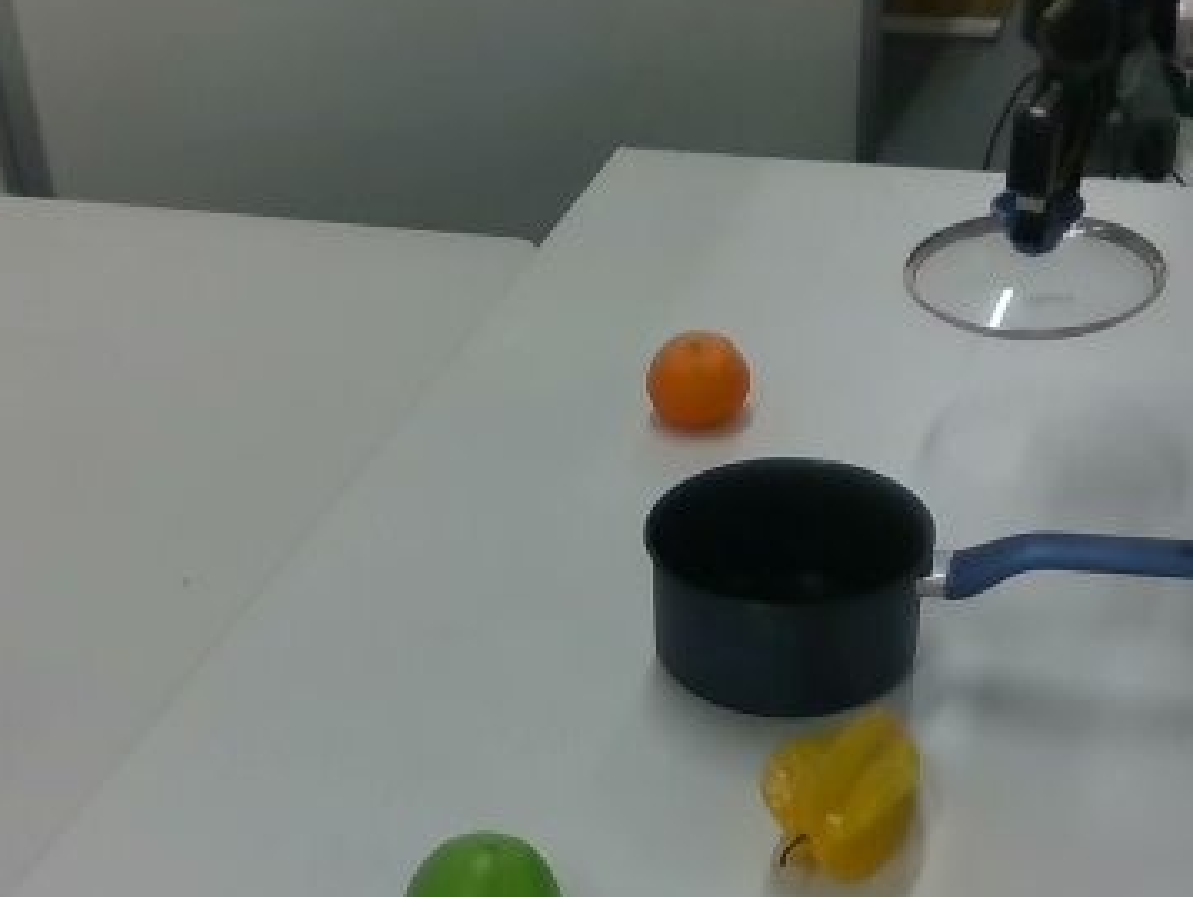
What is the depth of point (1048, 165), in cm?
125.2
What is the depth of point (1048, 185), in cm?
126.5
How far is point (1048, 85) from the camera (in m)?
1.251
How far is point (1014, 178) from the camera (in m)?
1.271
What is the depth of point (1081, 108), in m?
1.264
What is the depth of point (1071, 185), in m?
1.350
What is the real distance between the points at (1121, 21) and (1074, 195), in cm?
15.3
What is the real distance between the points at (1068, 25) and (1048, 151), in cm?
7.4
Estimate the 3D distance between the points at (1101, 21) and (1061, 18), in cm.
2.4
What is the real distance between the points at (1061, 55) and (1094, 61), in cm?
2.0
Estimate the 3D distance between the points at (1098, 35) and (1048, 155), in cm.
7.4
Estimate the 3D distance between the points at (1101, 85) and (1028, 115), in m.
0.076
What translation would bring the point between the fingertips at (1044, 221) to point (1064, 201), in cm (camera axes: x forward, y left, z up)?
1.5, -1.7, 1.7
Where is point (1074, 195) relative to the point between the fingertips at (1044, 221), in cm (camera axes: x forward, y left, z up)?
0.9, -2.2, 2.0
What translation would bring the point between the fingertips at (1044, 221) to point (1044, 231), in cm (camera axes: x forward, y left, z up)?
-3.3, 0.9, -1.4
